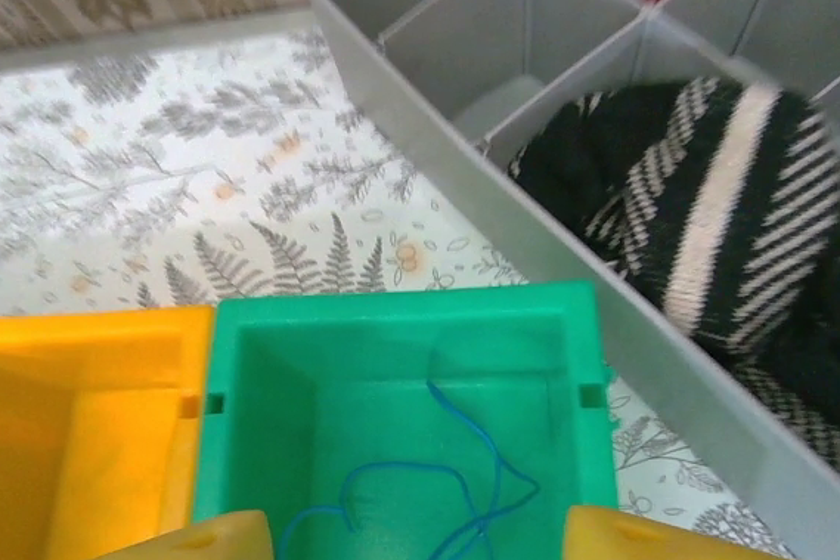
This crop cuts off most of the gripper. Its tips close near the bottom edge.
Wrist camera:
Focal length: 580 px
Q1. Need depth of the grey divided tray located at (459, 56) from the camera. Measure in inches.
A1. 9.6 inches

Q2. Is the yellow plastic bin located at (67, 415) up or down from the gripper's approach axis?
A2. down

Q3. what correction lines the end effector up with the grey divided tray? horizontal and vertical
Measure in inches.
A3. 0.8 inches to the right, 2.7 inches up

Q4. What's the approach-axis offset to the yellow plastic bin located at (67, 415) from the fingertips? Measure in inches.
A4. 6.0 inches

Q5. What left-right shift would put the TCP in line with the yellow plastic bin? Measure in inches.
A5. 6.3 inches to the left

